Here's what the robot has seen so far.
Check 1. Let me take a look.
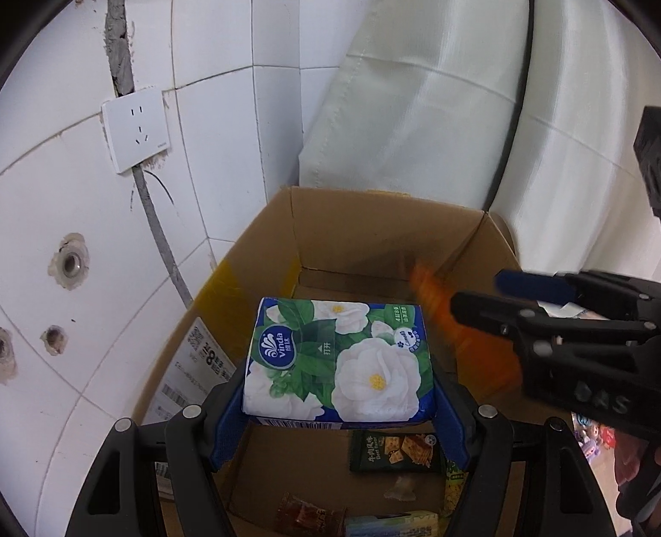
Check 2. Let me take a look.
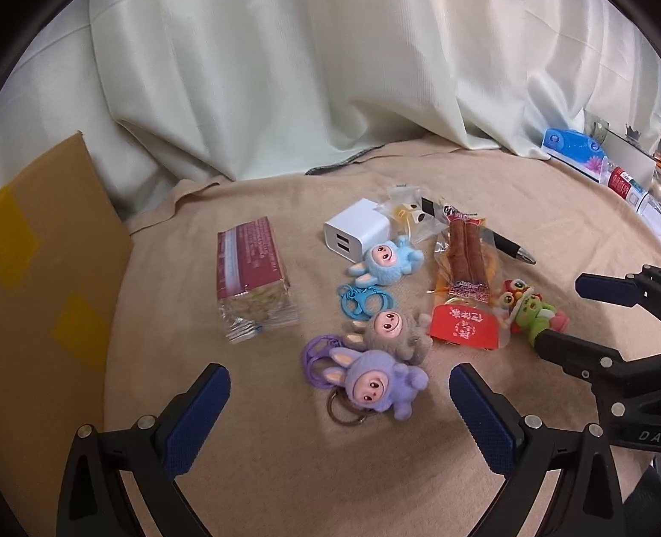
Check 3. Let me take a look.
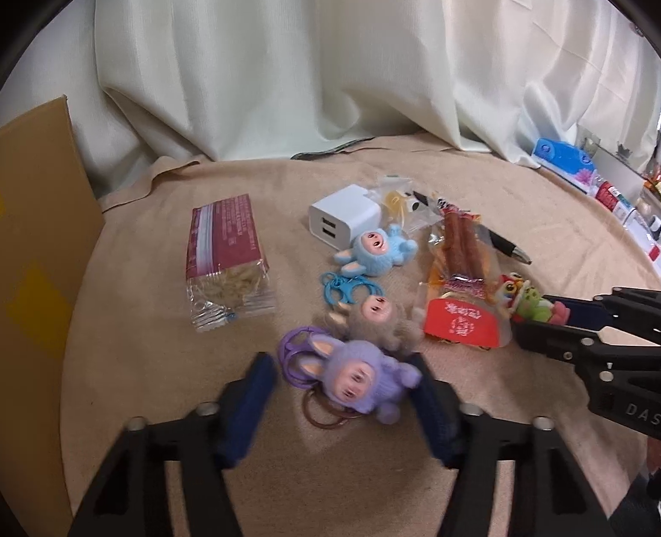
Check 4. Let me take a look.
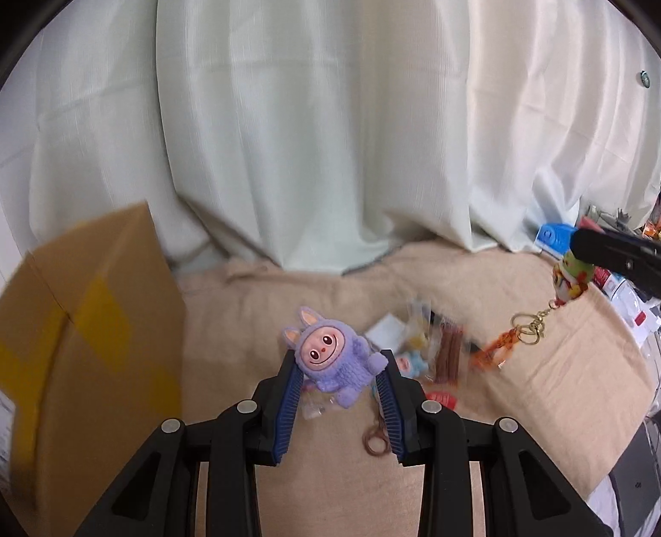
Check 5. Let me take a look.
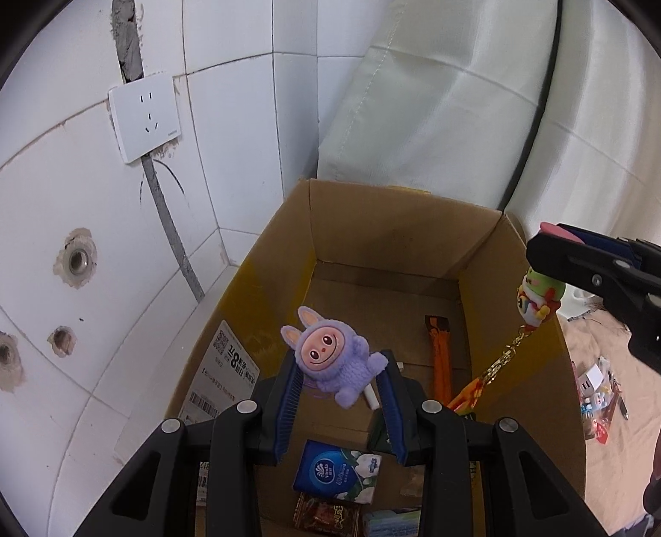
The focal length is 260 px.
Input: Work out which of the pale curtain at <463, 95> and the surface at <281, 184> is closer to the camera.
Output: the pale curtain at <463, 95>
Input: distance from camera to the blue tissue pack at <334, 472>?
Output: 7.2 in
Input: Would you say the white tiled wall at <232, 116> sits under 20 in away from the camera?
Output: yes
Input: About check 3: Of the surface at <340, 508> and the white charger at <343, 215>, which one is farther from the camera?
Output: the white charger at <343, 215>
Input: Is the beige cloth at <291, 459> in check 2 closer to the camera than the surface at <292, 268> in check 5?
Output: yes
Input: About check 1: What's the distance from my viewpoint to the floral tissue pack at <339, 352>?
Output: 3.7 in
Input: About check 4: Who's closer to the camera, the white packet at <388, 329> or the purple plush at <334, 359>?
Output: the purple plush
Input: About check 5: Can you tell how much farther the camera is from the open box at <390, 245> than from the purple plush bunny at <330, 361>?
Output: 9.1 in
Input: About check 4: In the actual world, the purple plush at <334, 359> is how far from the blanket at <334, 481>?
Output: 6.4 in
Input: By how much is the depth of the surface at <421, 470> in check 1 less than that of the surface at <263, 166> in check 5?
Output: 4.3 in
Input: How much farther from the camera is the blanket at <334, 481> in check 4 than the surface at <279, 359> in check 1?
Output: 3.1 in
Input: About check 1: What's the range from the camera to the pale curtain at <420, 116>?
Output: 8.6 in
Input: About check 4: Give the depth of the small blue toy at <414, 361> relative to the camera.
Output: 9.8 in
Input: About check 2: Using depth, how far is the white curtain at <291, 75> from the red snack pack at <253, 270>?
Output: 10.4 in
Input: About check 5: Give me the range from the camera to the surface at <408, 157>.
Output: 10.0 in
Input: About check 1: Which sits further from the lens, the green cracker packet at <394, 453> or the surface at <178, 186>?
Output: the surface at <178, 186>
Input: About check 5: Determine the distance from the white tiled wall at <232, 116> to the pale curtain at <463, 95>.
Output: 9.8 in
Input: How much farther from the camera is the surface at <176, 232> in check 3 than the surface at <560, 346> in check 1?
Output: 5.2 in
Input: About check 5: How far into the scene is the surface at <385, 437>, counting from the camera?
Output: 8.8 in
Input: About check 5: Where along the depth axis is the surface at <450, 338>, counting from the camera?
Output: 12.1 in
